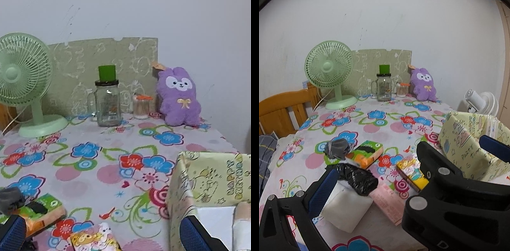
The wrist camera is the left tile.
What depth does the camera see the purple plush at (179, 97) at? 600 mm
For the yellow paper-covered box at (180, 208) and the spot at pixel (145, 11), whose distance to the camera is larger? The spot at pixel (145, 11)
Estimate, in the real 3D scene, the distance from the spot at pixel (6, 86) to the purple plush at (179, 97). 507 mm
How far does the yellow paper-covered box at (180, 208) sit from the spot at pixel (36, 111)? 561 mm
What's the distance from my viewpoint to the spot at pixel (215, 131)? 574 mm
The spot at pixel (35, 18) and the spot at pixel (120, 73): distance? 382 mm
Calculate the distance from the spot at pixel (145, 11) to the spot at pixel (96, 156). 534 mm
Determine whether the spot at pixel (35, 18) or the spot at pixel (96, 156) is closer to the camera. The spot at pixel (96, 156)
